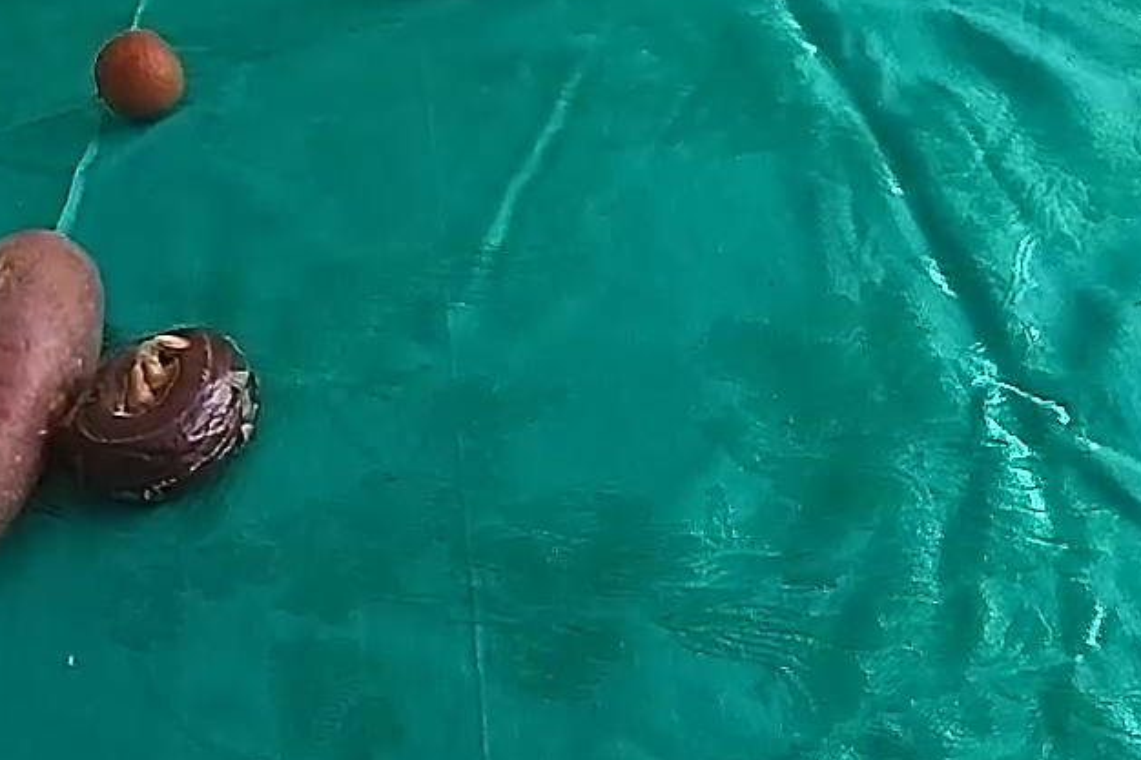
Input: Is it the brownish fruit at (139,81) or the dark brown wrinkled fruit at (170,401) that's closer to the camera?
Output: the dark brown wrinkled fruit
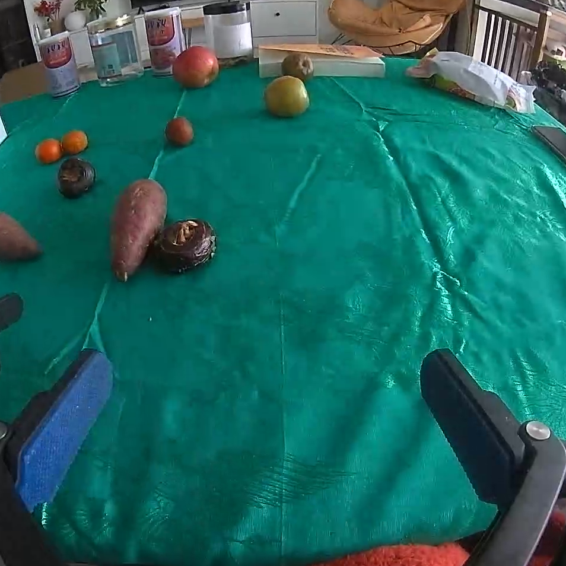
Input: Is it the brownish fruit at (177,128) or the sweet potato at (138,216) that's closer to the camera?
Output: the sweet potato
